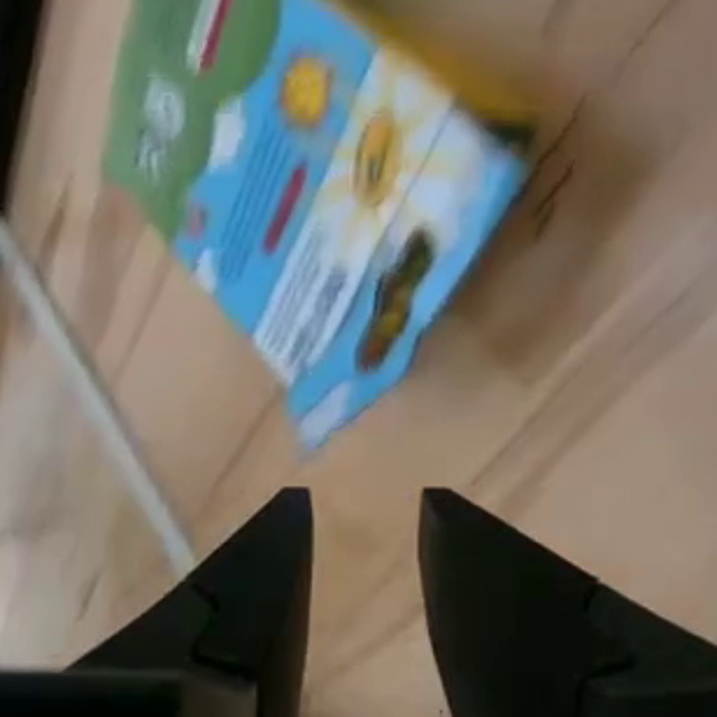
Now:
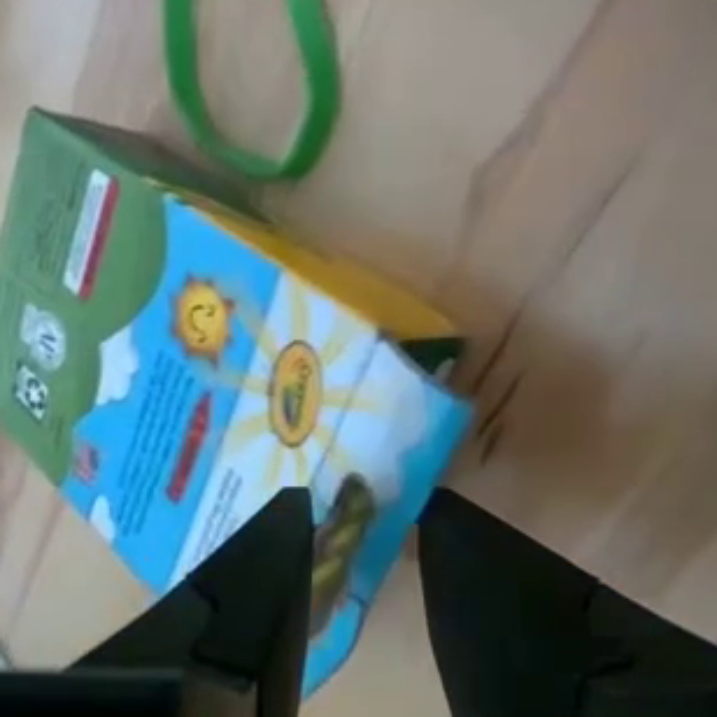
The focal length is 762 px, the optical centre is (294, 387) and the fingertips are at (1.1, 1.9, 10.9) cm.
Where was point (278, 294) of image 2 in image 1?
[371, 70]
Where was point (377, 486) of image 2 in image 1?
[432, 236]
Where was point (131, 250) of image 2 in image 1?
[247, 27]
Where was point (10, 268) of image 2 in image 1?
[137, 43]
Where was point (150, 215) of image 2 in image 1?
out of view
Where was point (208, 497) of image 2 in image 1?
[297, 249]
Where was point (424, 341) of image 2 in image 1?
[494, 112]
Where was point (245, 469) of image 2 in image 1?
[330, 226]
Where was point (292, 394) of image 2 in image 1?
[375, 161]
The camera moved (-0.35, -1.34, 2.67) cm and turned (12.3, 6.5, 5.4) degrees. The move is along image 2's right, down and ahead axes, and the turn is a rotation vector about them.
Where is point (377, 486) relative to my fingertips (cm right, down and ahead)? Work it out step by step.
Same point in image 1: (432, 236)
Lens distortion: small
Without the rotation = (432, 236) rotated by (-12.3, -6.5, -5.4) degrees = (335, 394)
Parallax in y = 394 − 486 = -92 px
Pixels from centre = 394 − 387 = 7 px
Depth = (focal length × move down − pixels from centre × move ahead) ÷ parallax = (762 × (-1.34) − 7 × 2.67) ÷ (-92) = (-1021.08 − 18.69) ÷ (-92) = -1039.77 ÷ (-92) = 11.3 cm
Right of the camera = (x − centre x) × depth ÷ focal length = (377 − 294) × 11.3 ÷ 762 = 1.2 cm
Down from the camera = (y − centre y) × depth ÷ focal length = (486 − 387) × 11.3 ÷ 762 = 1.5 cm
Offset = (right, down, depth) − fingertips = (1.2, 1.5, 11.3) − (1.1, 1.9, 10.9) = (0.1, -0.4, 0.4) cm
Would the fingertips close on that exact spot? yes
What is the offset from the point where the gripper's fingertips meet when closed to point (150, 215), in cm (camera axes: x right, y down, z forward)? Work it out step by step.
Same point in image 1: out of view, so can't triangulate
Estimated depth ≈ 13.5 cm
Right of the camera = (x − centre x) × depth ÷ focal length = (150 − 294) × 13.5 ÷ 762 = -2.6 cm
Down from the camera = (y − centre y) × depth ÷ focal length = (215 − 387) × 13.5 ÷ 762 = -3.0 cm
Offset = (right, down, depth) − fingertips = (-2.6, -3.0, 13.5) − (1.1, 1.9, 10.9) = (-3.7, -4.9, 2.6) cm
Would the fingertips close on that exact spot? no
